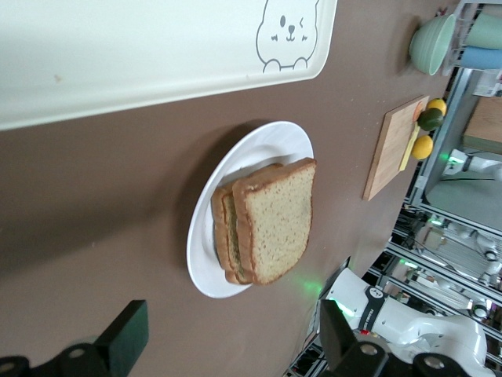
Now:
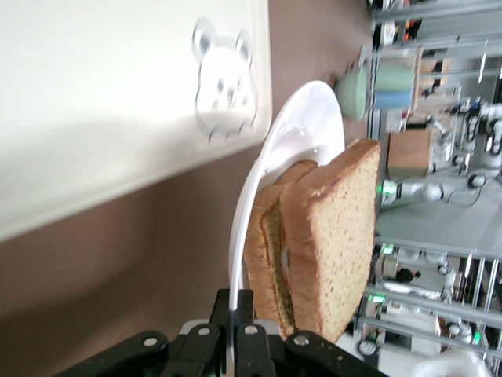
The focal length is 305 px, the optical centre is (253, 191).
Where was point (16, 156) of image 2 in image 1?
[126, 57]
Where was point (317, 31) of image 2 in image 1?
out of view
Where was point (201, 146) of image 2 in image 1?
[255, 71]
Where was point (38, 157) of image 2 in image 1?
[138, 60]
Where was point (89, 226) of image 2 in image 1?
[163, 117]
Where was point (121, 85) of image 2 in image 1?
[199, 11]
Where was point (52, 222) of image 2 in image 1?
[140, 108]
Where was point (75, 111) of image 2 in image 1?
[165, 29]
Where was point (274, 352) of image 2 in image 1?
on the gripper
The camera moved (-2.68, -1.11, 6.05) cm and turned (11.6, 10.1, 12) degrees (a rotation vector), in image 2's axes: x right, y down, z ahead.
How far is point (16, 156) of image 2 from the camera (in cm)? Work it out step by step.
In image 1: (126, 57)
Lens distortion: small
With the camera's turn undone = (126, 57) rotated by (-11.6, -10.1, -12) degrees = (47, 151)
Shift in x = 47 - 16 = 31 px
Pixels from centre = 47 - 253 = -206 px
Depth = (focal length * move right - pixels from centre * move ahead) / shift = (305 * (-2.68) - (-206) * 6.05) / 31 = (-817.4 - (-1246.3)) / 31 = 428.9 / 31 = 13.8 cm
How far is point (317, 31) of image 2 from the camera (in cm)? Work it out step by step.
In image 1: out of view, so can't triangulate
Estimated depth ~ 54.1 cm
